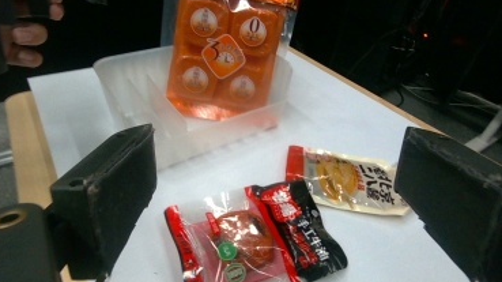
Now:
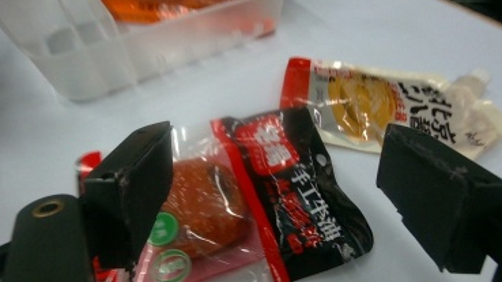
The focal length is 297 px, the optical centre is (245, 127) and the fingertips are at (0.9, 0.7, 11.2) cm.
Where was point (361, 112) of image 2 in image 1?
[337, 184]
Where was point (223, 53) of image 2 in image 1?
[243, 140]
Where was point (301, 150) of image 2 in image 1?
[302, 207]
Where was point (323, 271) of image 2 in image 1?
[319, 279]
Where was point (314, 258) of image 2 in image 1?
[314, 271]
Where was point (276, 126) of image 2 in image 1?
[285, 191]
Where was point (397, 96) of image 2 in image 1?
[358, 174]
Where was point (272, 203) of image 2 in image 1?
[287, 238]
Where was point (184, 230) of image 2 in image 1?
[240, 252]
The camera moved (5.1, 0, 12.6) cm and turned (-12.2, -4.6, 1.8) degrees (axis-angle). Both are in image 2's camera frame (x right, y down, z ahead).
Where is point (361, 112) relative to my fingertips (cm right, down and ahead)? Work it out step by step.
In image 1: (337, 184)
Lens distortion: small
Without the rotation = (337, 184) rotated by (12.2, 4.6, -1.8) degrees = (363, 117)
Shift in y = 117 - 112 = 5 px, too small to triangulate
Depth ≈ 21.2 cm
Right of the camera = (x - centre x) · depth / focal length = (361 - 245) · 21.2 / 297 = 8.3 cm
Down from the camera = (y - centre y) · depth / focal length = (112 - 127) · 21.2 / 297 = -1.1 cm
Offset = (right, down, depth) - fingertips = (8.3, -1.1, 21.2) - (0.9, 0.7, 11.2) = (7.4, -1.8, 10.0) cm
If I closed now, would that point be between the fingertips? no
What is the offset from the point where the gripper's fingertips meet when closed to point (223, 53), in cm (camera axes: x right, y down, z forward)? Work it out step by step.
In image 1: (243, 140)
Lens distortion: small
Without the rotation = (243, 140) rotated by (12.2, 4.6, -1.8) degrees = (267, 76)
Shift in x = 267 - 223 = 44 px
Pixels from centre = 267 - 245 = 22 px
Depth = (focal length · move right - pixels from centre · move ahead) / shift = (297 · 5.1 - 22 · 12.6) / 44 = (1514.7 - 277.2) / 44 = 1237.5 / 44 = 28.1 cm
Right of the camera = (x - centre x) · depth / focal length = (223 - 245) · 28.1 / 297 = -2.1 cm
Down from the camera = (y - centre y) · depth / focal length = (53 - 127) · 28.1 / 297 = -7.0 cm
Offset = (right, down, depth) - fingertips = (-2.1, -7.0, 28.1) - (0.9, 0.7, 11.2) = (-3.0, -7.7, 16.9) cm
If I closed now, would that point be between the fingertips? no
